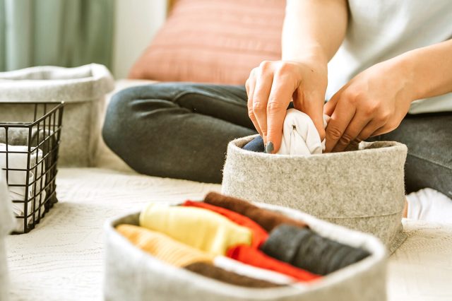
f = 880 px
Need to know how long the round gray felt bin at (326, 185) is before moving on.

8.3 inches

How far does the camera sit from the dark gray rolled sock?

30.3 inches

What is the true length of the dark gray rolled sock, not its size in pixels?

3.5 inches

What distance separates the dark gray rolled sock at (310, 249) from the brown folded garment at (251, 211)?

4.2 inches

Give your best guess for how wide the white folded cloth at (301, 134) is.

2.3 inches

